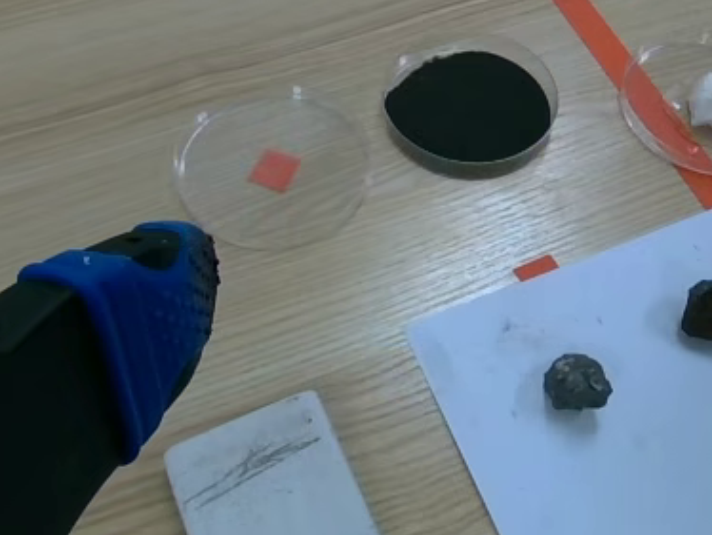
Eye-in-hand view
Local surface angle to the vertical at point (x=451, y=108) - 88°
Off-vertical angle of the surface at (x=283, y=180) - 90°
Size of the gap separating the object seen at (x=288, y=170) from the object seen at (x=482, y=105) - 14 mm
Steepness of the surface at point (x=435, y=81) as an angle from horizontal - 3°
